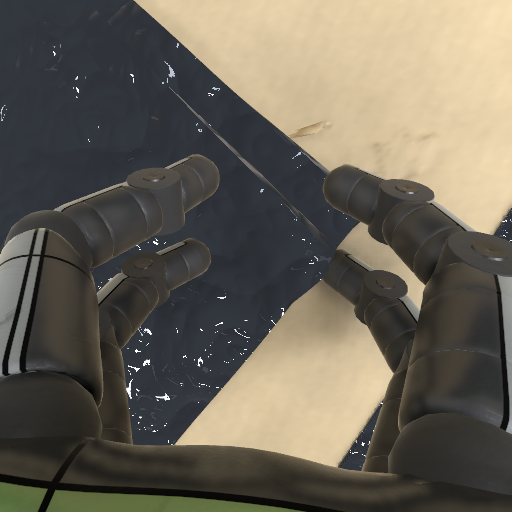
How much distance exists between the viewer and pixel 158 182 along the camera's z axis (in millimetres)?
99

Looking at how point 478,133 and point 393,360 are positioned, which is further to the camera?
point 478,133

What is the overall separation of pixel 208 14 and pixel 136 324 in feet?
0.454

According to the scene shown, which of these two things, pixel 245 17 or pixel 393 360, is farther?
pixel 245 17

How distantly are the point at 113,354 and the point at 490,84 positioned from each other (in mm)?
176

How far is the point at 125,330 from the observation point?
10.9cm

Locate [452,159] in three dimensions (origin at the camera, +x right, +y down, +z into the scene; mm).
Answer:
(84, -41, 144)

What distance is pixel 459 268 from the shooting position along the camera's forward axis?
71mm

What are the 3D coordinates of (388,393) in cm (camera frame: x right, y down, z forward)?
(3.7, 3.8, 9.3)

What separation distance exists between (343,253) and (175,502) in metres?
0.120

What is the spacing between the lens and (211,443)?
167 mm

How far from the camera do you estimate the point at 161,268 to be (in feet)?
0.412

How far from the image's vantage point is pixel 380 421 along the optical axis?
0.283 ft

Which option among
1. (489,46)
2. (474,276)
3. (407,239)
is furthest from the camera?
(489,46)

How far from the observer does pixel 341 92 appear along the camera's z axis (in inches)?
5.80

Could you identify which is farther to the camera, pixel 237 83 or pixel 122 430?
pixel 237 83

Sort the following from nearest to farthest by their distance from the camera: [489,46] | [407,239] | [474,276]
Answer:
[474,276] < [407,239] < [489,46]

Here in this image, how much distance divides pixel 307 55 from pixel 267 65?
1.8cm

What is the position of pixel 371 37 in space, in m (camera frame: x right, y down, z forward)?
(0.049, -0.093, 0.144)

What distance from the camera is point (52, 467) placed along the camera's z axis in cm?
3.4

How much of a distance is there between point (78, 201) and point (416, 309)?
0.108 m

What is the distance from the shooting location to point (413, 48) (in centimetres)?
14.3

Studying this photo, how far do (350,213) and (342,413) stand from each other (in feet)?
0.324
